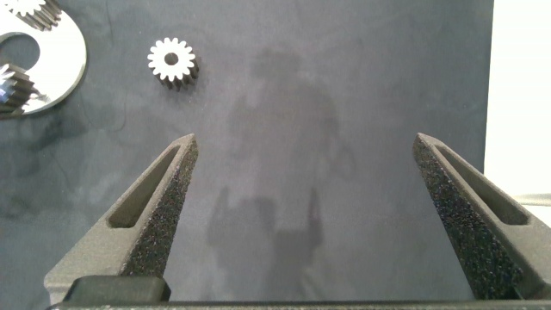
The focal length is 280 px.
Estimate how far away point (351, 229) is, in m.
0.334
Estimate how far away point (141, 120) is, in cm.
32.3
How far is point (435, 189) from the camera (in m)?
0.108
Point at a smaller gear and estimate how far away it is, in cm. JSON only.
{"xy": [173, 64], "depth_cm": 32.0}
